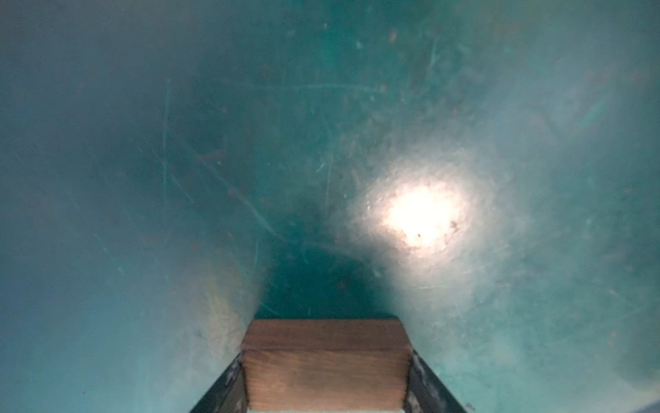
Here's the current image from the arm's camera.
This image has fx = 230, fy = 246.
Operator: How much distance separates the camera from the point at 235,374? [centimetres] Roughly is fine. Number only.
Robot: 8
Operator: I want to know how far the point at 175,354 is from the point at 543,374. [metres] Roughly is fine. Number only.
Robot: 0.16
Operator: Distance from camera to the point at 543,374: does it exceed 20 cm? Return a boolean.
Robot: False
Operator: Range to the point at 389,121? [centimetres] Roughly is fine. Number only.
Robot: 7
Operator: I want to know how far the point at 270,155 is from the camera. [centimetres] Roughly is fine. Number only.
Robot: 7
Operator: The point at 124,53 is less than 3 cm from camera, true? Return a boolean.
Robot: False
